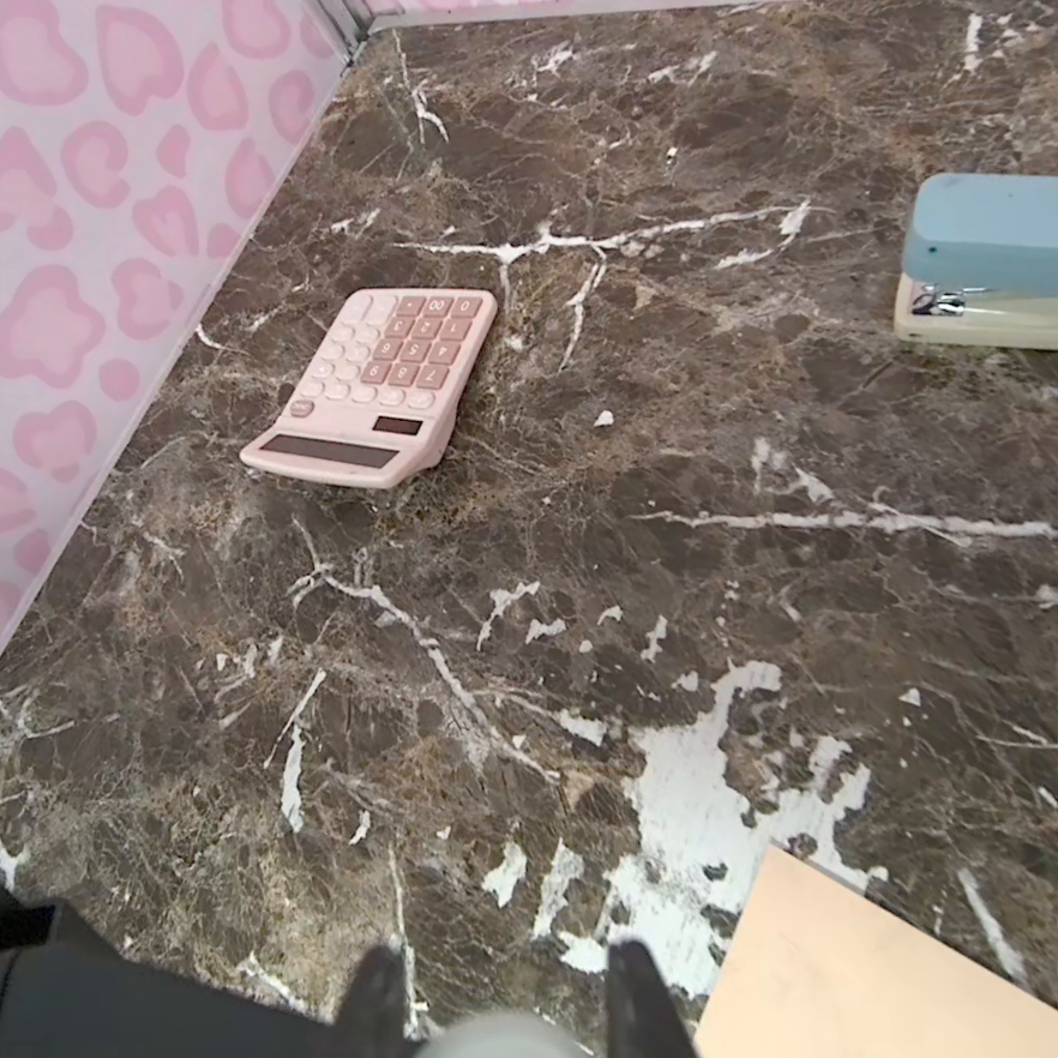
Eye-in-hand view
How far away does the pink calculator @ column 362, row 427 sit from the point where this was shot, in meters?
0.470 m

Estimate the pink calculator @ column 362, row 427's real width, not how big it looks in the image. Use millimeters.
142 mm

